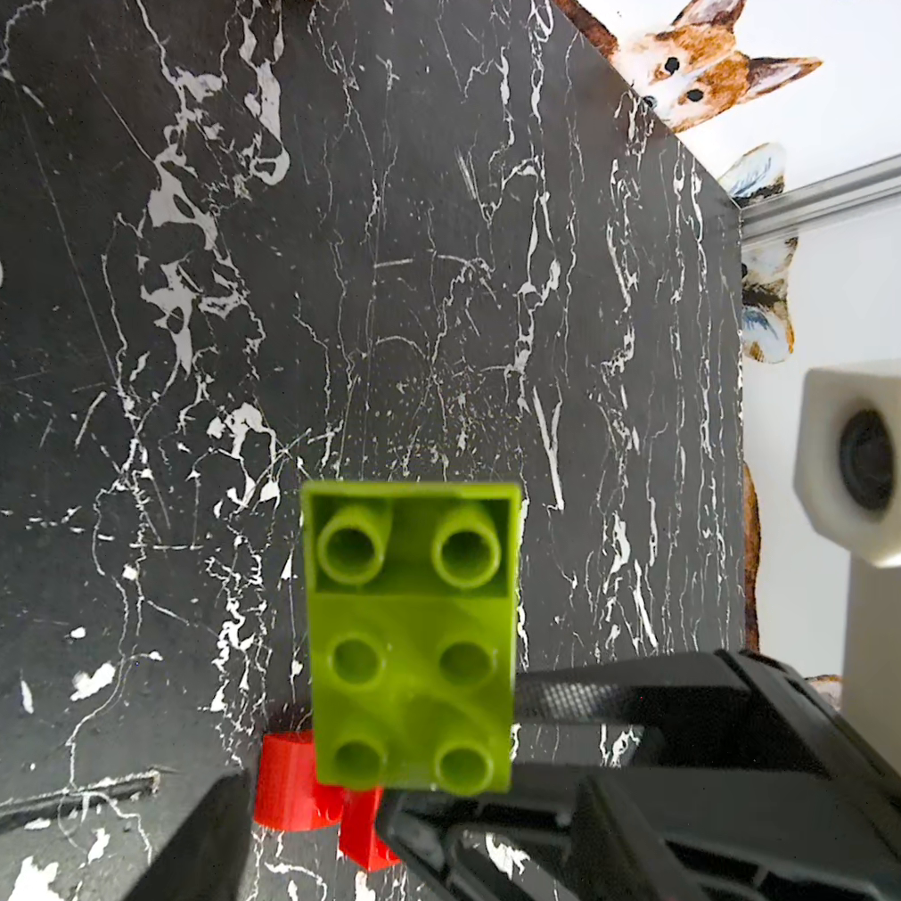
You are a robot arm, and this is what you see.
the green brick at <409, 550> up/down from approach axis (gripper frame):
Up: 4 cm.
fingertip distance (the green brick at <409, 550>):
4 cm.
